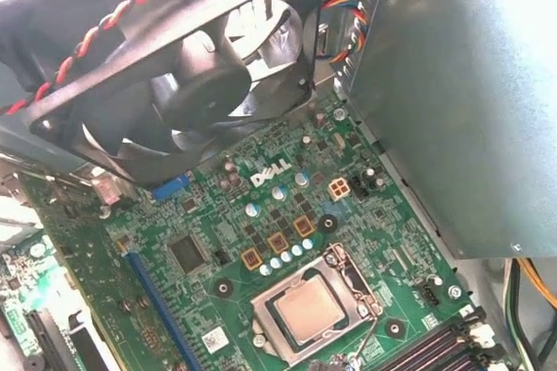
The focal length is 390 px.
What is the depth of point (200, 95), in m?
0.140
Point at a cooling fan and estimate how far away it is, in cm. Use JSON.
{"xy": [212, 61], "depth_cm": 13.5}
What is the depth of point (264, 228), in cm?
24.2
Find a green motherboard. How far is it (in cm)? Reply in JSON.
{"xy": [251, 220], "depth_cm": 24.2}
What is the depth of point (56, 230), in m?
0.172
